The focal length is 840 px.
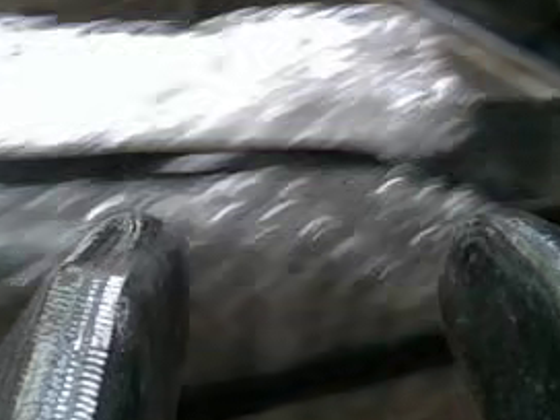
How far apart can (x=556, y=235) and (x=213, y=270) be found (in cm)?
12.1

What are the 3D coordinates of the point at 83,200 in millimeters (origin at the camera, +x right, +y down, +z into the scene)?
(-45, -2, 186)

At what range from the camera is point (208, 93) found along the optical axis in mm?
221

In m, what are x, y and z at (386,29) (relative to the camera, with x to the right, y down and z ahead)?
(0.034, -0.058, 0.268)

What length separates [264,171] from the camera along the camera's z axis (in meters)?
0.212

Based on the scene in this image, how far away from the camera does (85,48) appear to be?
8.75 inches

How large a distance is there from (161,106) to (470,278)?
5.08 inches

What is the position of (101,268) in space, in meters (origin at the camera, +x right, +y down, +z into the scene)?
(-0.017, 0.006, 0.079)

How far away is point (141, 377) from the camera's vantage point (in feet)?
0.230

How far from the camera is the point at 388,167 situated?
234mm

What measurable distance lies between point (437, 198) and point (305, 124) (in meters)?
0.044

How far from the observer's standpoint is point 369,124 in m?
0.240

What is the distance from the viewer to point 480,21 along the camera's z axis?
18.19 inches

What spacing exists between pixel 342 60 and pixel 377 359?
0.291 feet

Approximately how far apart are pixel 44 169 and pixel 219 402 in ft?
0.245

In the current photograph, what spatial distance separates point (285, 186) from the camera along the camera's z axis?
213mm

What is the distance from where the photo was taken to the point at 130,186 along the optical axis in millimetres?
193
